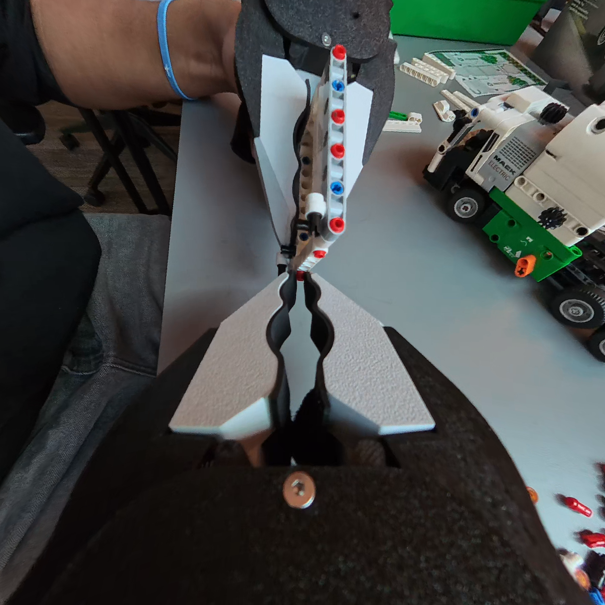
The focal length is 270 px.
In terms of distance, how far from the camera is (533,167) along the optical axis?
17.3 centimetres

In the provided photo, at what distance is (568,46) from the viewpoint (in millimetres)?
371

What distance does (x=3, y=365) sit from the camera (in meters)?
0.195

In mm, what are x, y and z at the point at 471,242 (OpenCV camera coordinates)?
(142, -50, 228)

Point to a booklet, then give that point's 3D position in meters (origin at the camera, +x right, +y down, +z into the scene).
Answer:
(487,69), at (0.263, -0.332, 0.385)

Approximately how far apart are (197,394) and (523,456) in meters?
0.187

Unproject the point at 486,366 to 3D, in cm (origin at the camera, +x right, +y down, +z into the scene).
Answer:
(12.1, 4.2, 17.8)

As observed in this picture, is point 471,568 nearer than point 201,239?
Yes

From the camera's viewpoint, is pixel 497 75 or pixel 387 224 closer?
pixel 387 224

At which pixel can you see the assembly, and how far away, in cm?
[337,149], 11.1 cm

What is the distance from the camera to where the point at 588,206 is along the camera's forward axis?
15.8cm

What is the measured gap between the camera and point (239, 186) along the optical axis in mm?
231

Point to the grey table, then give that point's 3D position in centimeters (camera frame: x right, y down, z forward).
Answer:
(417,295), at (8.4, -0.5, 19.8)

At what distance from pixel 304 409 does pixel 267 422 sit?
8.9 cm

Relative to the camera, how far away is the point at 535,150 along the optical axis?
0.174 meters

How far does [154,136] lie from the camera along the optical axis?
1045 millimetres

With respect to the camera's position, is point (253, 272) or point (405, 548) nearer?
point (405, 548)

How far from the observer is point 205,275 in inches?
7.39

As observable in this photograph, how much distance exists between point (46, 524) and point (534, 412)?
376mm

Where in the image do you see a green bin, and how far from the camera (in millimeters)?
(462, 13), 388 millimeters

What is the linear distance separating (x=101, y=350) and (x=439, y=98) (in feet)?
1.602
